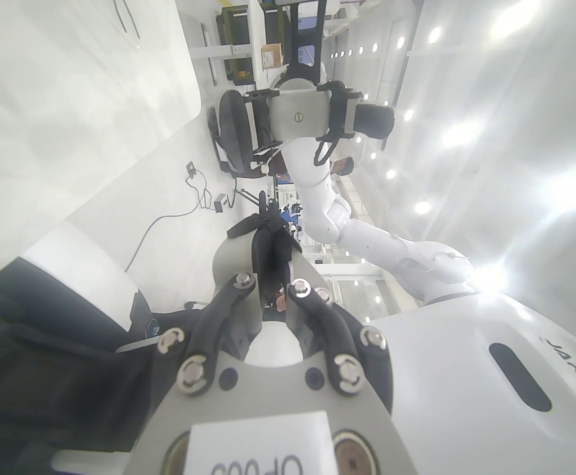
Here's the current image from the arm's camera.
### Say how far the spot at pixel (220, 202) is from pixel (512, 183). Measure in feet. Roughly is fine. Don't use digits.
Fourteen feet.

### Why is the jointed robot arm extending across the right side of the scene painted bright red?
The jointed robot arm is not red; it is white.

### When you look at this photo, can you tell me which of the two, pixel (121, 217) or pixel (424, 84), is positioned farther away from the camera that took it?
Pixel (424, 84).

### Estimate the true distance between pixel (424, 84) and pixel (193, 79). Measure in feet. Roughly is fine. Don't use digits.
Nineteen feet.

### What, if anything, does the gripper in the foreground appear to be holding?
Nothing that can be seen

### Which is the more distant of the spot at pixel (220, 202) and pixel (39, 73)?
The spot at pixel (220, 202).

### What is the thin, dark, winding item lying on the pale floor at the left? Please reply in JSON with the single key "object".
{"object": "cable"}

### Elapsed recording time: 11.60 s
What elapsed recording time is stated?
11.60 s

